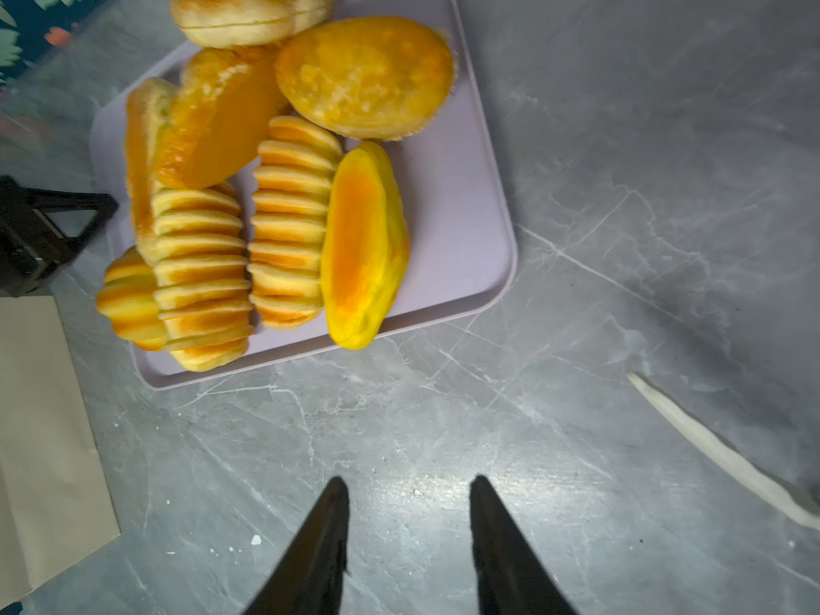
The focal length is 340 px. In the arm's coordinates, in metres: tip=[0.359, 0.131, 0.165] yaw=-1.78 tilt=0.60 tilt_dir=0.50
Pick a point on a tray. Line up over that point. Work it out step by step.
Tray: pixel (462, 240)
Where the gripper would land: (492, 372)
Error right in the picture ~ -0.020 m
Error up in the picture ~ 0.083 m
Picture right, in the arm's axes = (cos(yaw), sin(yaw)) = (cos(-1.78), sin(-1.78)) = (-0.208, -0.978)
Picture up, in the arm's axes = (-sin(yaw), cos(yaw)) = (0.978, -0.208)
Move = error right * picture right + error up * picture up = -0.020 * (-0.208, -0.978) + 0.083 * (0.978, -0.208) = (0.085, 0.002) m
New position = tip + move = (0.359, 0.131) + (0.085, 0.002) = (0.444, 0.133) m
Length of the move = sqrt(0.085**2 + 0.002**2) = 0.085 m
Lined up to begin with (within 0.02 m)? 0.085 >= 0.02, so no
